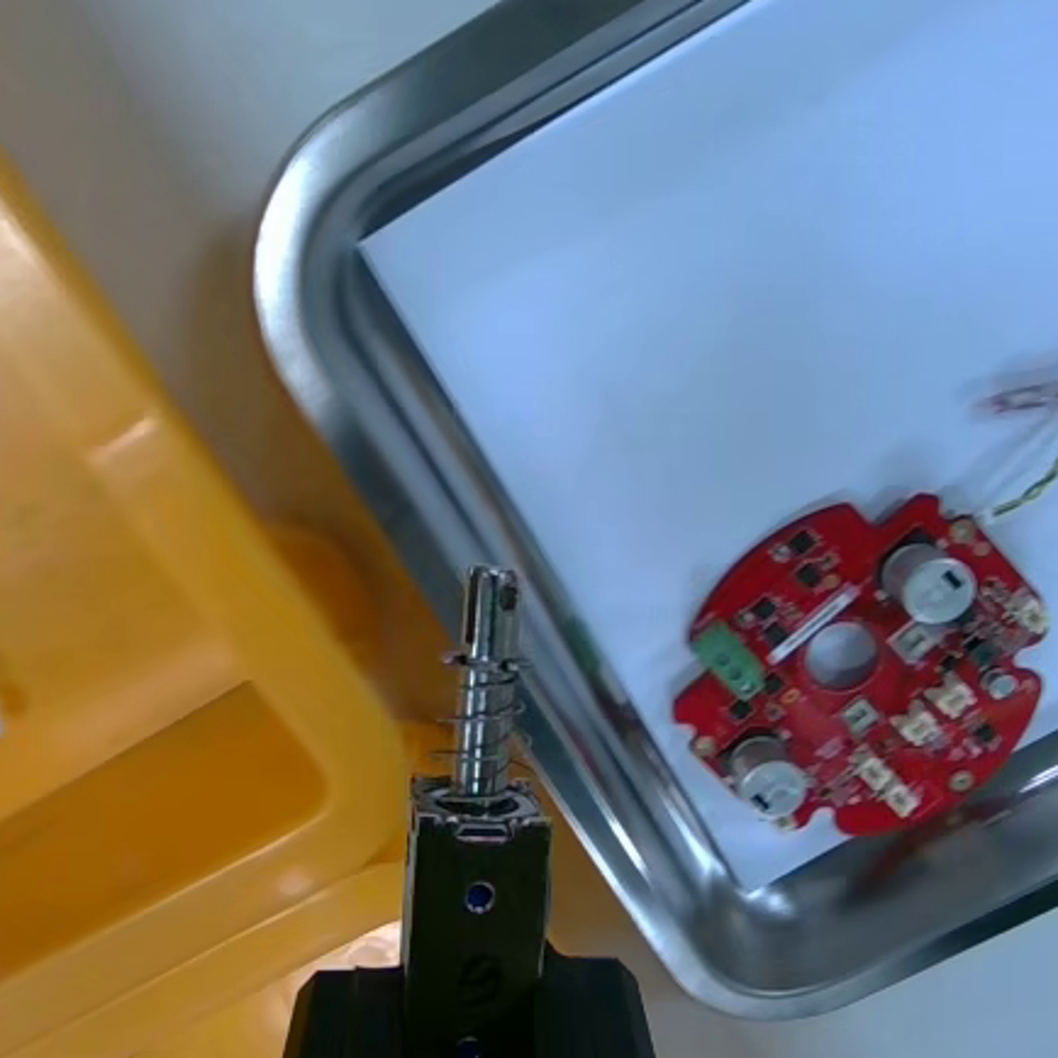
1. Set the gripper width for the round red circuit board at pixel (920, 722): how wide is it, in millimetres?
88 millimetres.
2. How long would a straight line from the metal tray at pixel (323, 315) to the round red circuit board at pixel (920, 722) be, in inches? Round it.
7 inches.
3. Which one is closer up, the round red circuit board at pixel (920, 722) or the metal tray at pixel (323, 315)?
The metal tray.
